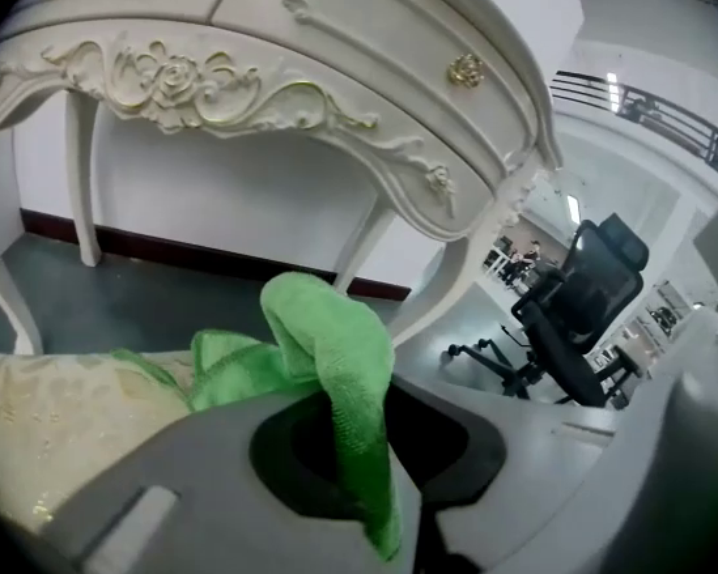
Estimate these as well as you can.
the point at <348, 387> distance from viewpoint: 3 in
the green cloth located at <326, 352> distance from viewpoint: 3 in
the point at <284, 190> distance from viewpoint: 22 in
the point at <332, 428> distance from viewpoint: 3 in
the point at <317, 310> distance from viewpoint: 4 in
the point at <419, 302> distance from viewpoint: 17 in
